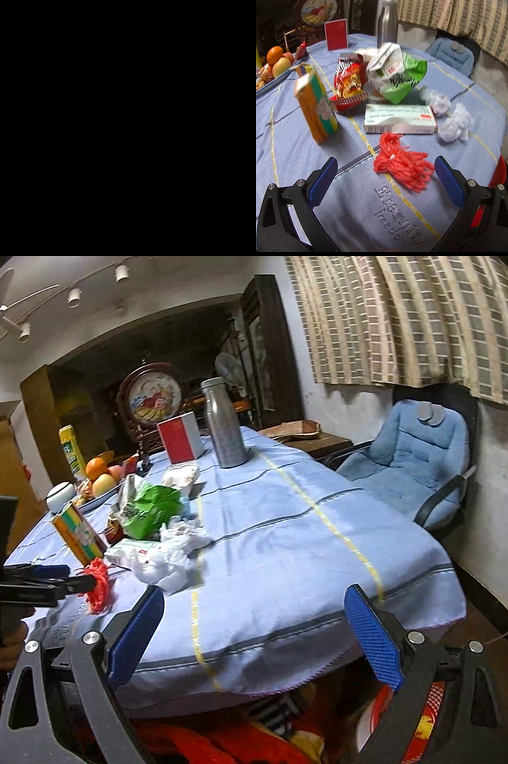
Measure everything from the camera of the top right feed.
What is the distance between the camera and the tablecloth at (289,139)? ~6.1 inches
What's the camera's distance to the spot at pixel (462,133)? ~5.9 inches
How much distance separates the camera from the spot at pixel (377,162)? ~5.0 inches
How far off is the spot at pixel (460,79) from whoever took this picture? ~11.2 inches
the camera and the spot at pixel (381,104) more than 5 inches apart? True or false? true
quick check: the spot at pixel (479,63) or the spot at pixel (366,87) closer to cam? the spot at pixel (366,87)
